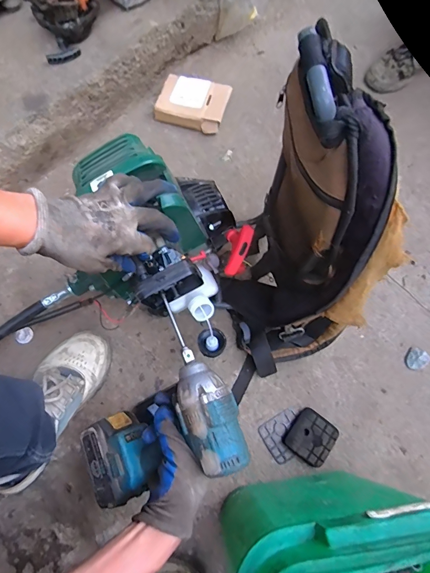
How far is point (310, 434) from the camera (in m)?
0.62
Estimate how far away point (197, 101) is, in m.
0.81
